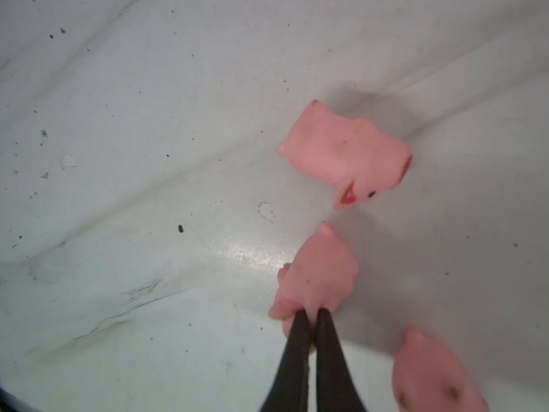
[request] Does the distance from the fingertips to the corner pig seen at (437, 377), in a straight line, come to at most 100 mm? True or false?
[reply] True.
[request] Looking at this photo, which direction (right or left) should the gripper shift to avoid the loose pig seen at (347, 157)?
[reply] left
[request] To land on the corner pig seen at (437, 377), should the loose pig seen at (347, 157) move up or down on screen?
[reply] down
